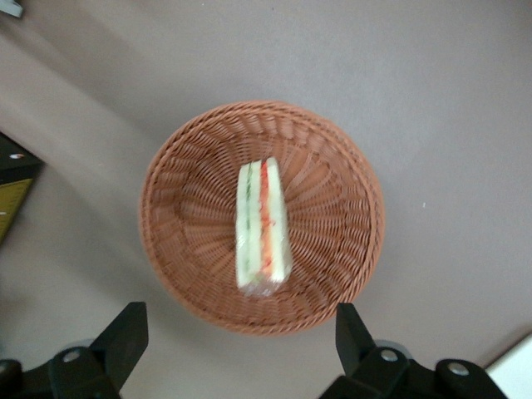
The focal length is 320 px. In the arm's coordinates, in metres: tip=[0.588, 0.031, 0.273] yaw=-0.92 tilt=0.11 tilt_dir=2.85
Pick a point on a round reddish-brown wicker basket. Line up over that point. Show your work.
Round reddish-brown wicker basket: pixel (184, 216)
Where the gripper would land: (270, 212)
Gap right in the picture ≈ -0.122 m
Gap up in the picture ≈ -0.024 m
Picture right, in the arm's axes = (cos(yaw), sin(yaw)) = (cos(-0.92), sin(-0.92)) = (0.606, -0.796)
Picture up, in the arm's axes = (-sin(yaw), cos(yaw)) = (0.796, 0.606)
Move = gap right · picture right + gap up · picture up = -0.122 · (0.606, -0.796) + (-0.024) · (0.796, 0.606) = (-0.093, 0.083) m
Goal = tip + move = (0.588, 0.031) + (-0.093, 0.083) = (0.495, 0.114) m
Length of the move = √((-0.093)² + 0.083²) = 0.125 m
Already lined up (within 0.02 m)? 0.125 ≥ 0.02, so no
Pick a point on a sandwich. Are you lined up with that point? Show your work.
Sandwich: pixel (263, 229)
Where the gripper would land: (270, 212)
Gap right in the picture ≈ -0.007 m
Gap up in the picture ≈ -0.014 m
Picture right, in the arm's axes = (cos(yaw), sin(yaw)) = (cos(-0.92), sin(-0.92)) = (0.606, -0.796)
Picture up, in the arm's axes = (-sin(yaw), cos(yaw)) = (0.796, 0.606)
Move = gap right · picture right + gap up · picture up = -0.007 · (0.606, -0.796) + (-0.014) · (0.796, 0.606) = (-0.015, -0.003) m
Goal = tip + move = (0.588, 0.031) + (-0.015, -0.003) = (0.573, 0.028) m
Length of the move = √((-0.015)² + (-0.003)²) = 0.015 m
Lined up (within 0.02 m)? 0.015 < 0.02, so yes
